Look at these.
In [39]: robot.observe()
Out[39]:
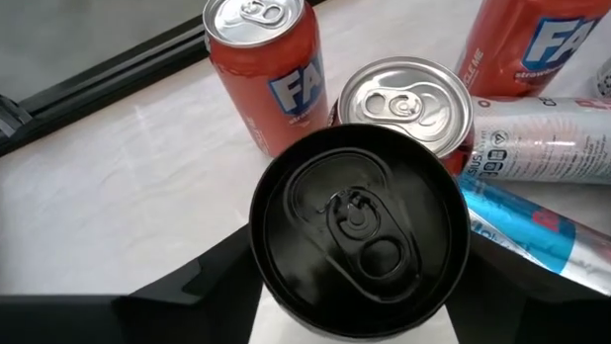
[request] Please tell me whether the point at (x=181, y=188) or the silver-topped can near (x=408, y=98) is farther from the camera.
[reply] The point at (x=181, y=188), I'd say.
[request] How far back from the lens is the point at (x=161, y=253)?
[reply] It's about 25.4 cm away.
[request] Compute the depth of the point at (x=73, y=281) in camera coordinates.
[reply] Looks like 25.4 cm.
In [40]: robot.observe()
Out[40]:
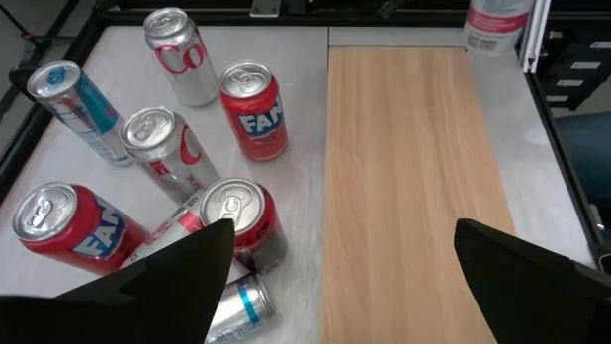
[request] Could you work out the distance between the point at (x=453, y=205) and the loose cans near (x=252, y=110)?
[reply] Close to 23.7 cm.
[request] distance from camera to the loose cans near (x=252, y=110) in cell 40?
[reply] About 33.5 cm.
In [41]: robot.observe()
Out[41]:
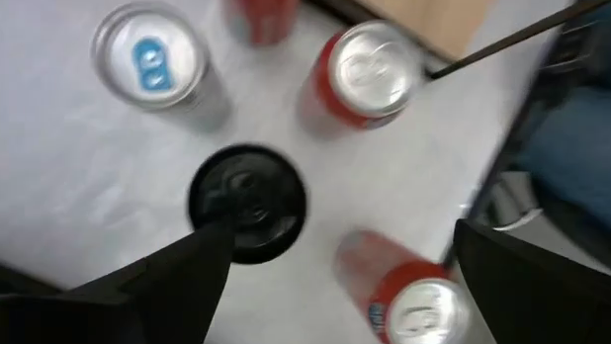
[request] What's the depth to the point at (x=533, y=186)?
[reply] Maybe 59.7 cm.
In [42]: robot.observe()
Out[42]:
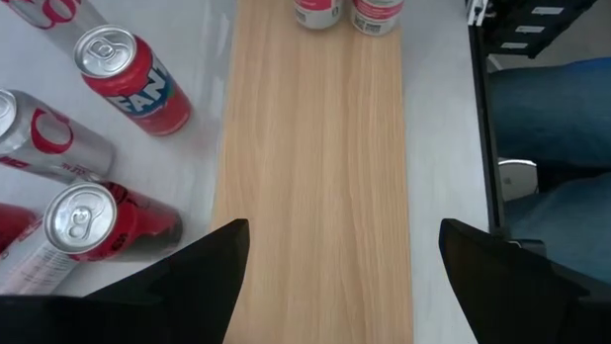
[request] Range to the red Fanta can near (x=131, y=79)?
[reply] It's roughly 28.6 cm from the lens.
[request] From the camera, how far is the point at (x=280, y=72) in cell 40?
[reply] It's roughly 51.8 cm from the lens.
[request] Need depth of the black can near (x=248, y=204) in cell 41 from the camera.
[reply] About 15.6 cm.
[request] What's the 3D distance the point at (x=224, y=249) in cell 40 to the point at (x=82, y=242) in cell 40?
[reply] Roughly 25.2 cm in a straight line.
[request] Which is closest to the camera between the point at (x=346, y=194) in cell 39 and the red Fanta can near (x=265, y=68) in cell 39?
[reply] the point at (x=346, y=194) in cell 39
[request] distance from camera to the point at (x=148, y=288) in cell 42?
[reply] The depth is 6.1 cm.
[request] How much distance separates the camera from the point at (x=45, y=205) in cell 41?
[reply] Close to 27.8 cm.
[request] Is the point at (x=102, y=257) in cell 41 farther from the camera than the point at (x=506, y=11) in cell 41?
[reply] no
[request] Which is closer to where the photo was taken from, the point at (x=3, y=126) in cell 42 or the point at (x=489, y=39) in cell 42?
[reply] The closer one is the point at (x=3, y=126) in cell 42.
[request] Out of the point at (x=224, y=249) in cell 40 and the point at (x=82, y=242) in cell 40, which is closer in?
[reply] I'd say the point at (x=224, y=249) in cell 40.
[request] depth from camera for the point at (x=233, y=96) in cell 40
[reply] Somewhere near 33.0 cm.
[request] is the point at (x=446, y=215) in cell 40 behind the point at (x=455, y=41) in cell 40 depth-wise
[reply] no
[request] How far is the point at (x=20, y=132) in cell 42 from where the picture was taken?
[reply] Estimated at 26.9 cm.
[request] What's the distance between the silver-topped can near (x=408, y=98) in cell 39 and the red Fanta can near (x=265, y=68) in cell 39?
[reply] My estimate is 7.8 cm.
